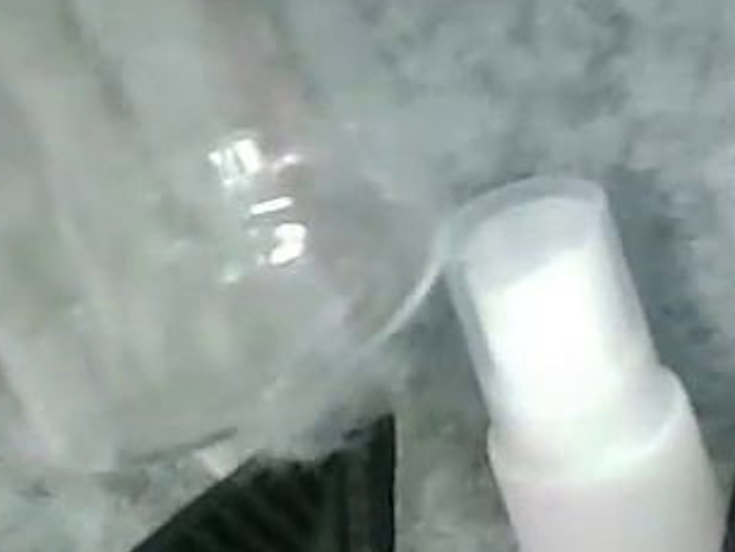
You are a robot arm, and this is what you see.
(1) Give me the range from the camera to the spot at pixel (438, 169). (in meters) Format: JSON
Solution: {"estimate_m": 0.113}
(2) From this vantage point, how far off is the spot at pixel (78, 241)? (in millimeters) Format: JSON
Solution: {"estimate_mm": 126}
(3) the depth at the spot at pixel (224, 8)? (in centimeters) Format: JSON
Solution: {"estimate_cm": 10.8}
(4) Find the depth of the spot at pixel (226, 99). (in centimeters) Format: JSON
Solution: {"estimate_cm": 11.3}
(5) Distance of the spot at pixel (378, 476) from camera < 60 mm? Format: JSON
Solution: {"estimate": false}
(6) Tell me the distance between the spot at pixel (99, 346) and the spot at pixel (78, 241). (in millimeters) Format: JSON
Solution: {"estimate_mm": 14}
